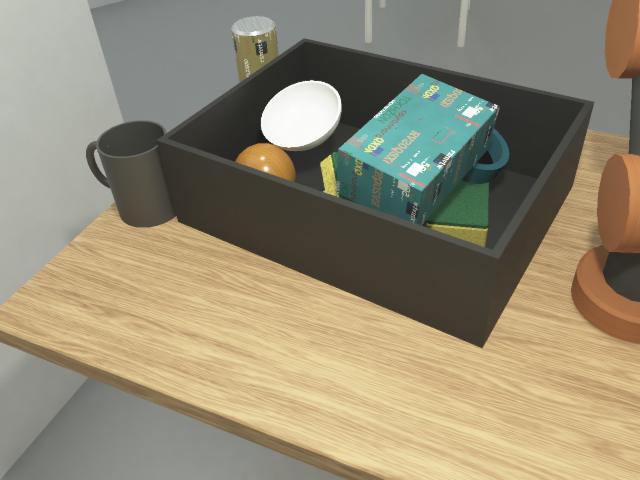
> Is the box near (x=415, y=149) nearer the camera than the mug near (x=134, y=173) is?
yes
> which one is more distant the surface at (x=102, y=195) or the surface at (x=553, y=116)
the surface at (x=102, y=195)
> How far does the camera sit from the surface at (x=165, y=389)? No need to be exact.
24 in
> What depth would a depth sensor at the camera report for the bowl near (x=302, y=116)? No need to be exact.
32 in
> Compare the depth of the surface at (x=521, y=117) and the surface at (x=431, y=199); which is closer to the camera?
the surface at (x=431, y=199)
